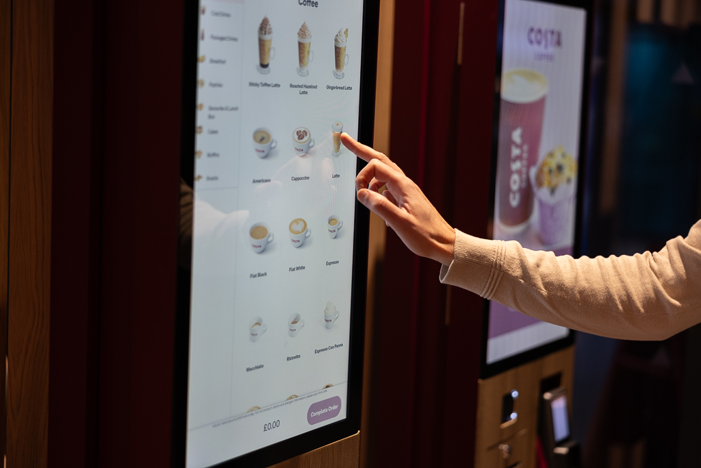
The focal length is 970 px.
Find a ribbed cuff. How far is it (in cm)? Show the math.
Pixel: (472, 264)
Opposite edges: (472, 292), (473, 237)
Size in the image = √((473 - 472)² + (292 - 237)²) = 55 px
Physical size ≈ 8.0 cm
Distance = focal length · physical size / size in the image = 970 · 8.0 / 55 = 141.1 cm
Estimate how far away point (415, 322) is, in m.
1.80
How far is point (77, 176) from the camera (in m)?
1.30
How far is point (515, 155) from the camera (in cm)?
188.3
